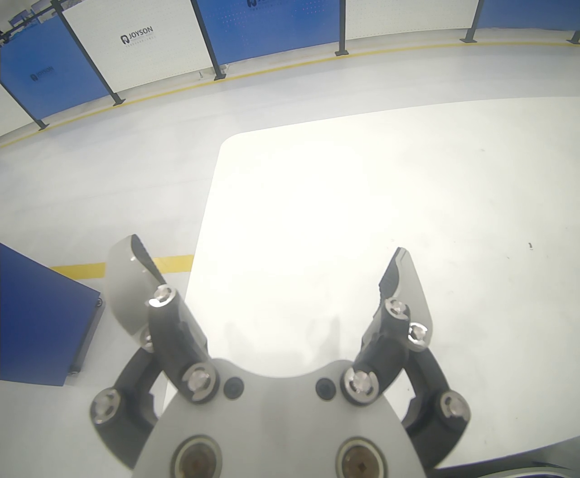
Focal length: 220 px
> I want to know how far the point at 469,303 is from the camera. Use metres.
0.24m
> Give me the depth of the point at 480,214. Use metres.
0.31m
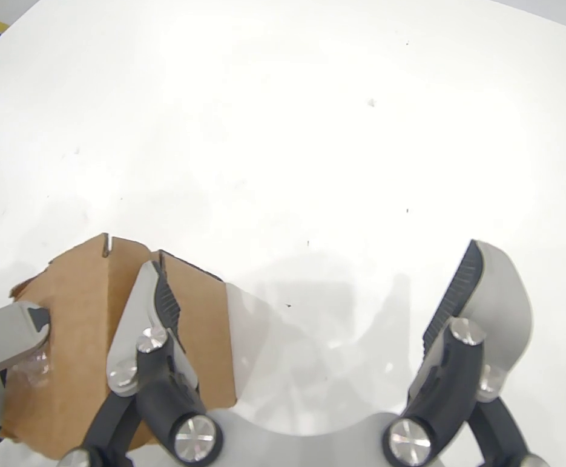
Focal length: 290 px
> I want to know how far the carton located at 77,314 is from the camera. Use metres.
0.11m
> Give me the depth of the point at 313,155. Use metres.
0.24m
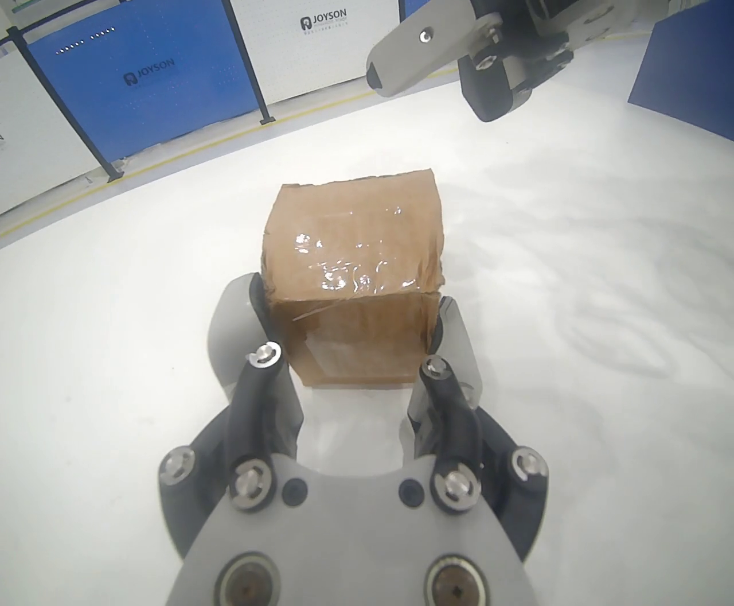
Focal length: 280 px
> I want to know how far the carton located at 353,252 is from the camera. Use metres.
0.11m
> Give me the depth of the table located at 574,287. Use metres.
0.17m
